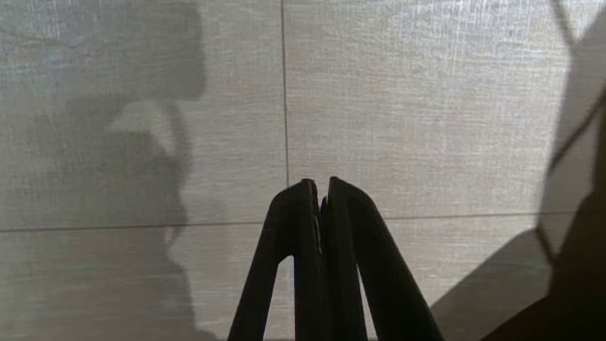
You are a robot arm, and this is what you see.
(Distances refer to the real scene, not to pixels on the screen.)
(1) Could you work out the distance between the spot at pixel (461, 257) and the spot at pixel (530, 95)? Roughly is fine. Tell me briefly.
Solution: 5 in
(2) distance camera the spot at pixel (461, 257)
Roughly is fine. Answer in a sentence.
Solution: I'd say 19 in.
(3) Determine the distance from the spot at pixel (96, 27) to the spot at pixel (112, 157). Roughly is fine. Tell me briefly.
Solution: About 3 in apart.
